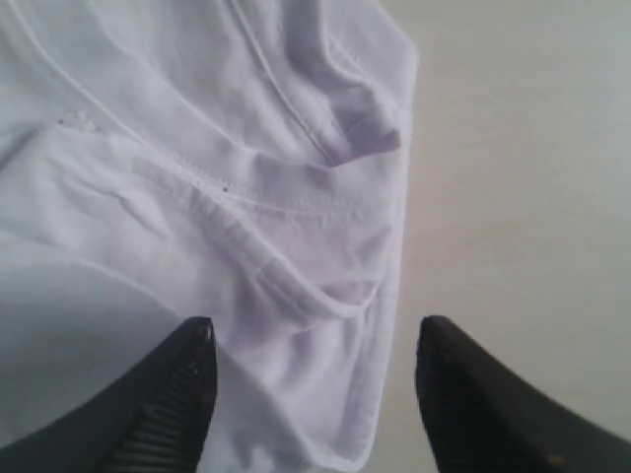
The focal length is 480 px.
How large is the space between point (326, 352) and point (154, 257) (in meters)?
0.07

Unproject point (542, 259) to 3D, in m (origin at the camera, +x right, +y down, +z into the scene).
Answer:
(0.081, 0.015, 0.174)

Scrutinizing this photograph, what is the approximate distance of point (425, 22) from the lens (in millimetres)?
156

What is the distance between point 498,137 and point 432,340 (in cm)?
8.7

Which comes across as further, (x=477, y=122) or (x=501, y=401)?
(x=477, y=122)

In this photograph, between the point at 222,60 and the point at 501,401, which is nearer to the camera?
the point at 501,401

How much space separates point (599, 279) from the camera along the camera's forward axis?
0.583 feet

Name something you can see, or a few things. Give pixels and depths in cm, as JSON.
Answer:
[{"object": "T-shirt", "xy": [245, 216], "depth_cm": 16.1}]

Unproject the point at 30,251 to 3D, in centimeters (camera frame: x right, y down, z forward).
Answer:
(-8.7, 1.1, 15.0)

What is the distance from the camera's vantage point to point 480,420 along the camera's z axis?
3.23 inches

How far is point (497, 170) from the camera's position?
16.7 centimetres

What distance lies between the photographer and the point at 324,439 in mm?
181

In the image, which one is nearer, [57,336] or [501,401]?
[501,401]

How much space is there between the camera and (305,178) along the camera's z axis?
16.1 cm

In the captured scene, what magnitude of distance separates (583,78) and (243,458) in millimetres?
177

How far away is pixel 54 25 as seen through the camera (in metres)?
0.14

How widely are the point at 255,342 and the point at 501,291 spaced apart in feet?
0.29

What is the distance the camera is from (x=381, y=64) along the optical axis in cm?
15.7
